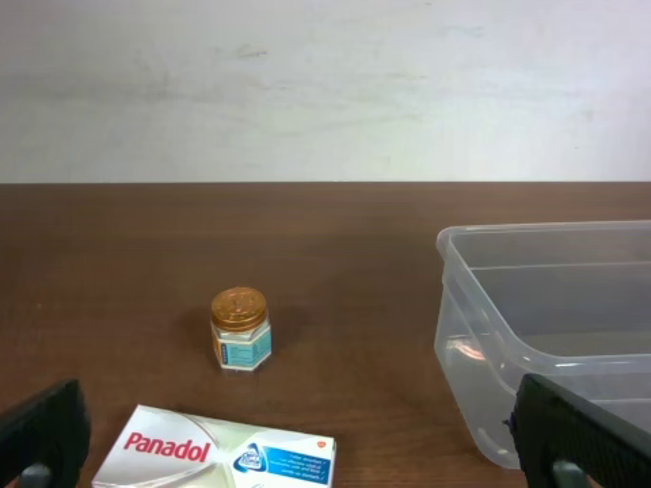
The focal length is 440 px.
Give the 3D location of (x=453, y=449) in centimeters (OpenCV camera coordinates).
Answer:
(7.9, 12.7, 27.5)

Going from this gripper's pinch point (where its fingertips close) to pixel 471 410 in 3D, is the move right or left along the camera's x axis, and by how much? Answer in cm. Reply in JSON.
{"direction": "right", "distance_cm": 10.1}

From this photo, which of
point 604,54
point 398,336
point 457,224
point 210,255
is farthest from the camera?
point 604,54

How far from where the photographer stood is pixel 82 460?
0.297ft

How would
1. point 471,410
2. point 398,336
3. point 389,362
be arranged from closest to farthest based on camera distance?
1. point 471,410
2. point 389,362
3. point 398,336

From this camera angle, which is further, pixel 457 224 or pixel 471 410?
pixel 457 224

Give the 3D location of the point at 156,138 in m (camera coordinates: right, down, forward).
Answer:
(-0.229, -0.143, 0.586)

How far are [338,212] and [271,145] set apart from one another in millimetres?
140

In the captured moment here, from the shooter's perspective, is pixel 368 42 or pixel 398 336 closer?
pixel 398 336

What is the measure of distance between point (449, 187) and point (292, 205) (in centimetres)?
22.7

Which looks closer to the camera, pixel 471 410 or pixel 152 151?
pixel 471 410

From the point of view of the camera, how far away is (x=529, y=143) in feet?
2.058

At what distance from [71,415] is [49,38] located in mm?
590

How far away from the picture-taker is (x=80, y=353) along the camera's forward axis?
0.328 m

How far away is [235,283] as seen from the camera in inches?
16.31

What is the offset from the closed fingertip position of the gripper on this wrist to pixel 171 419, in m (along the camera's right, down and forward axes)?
(-0.084, 0.068, 0.156)

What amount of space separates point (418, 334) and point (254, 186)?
1.118ft

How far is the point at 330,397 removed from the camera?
0.997 feet

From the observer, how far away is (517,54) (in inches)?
22.33

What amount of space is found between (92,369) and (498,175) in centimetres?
57.1

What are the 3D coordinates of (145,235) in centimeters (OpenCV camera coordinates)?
(-20.3, -1.0, 48.7)

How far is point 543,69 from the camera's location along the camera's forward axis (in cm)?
57.9

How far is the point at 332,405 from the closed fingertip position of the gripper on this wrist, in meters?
0.217

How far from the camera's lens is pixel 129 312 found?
1.224ft

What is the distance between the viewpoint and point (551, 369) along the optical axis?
0.729ft

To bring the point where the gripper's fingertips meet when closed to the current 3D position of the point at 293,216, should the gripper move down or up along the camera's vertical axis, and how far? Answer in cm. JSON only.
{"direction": "up", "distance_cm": 6.8}

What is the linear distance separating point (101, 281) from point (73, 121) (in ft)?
0.914
